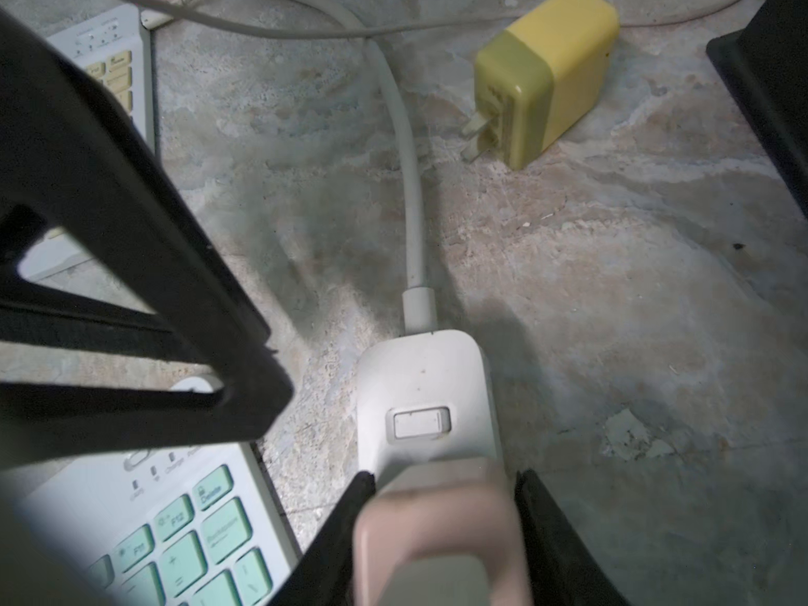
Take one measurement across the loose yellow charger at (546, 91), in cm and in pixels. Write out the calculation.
Physical size ≈ 4.4 cm
Edges: (496, 35), (575, 123)
Apparent size = √((575 − 496)² + (123 − 35)²) = 118 px
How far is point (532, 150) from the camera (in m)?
0.137
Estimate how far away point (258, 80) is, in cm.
17.7
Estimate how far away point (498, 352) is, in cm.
12.6
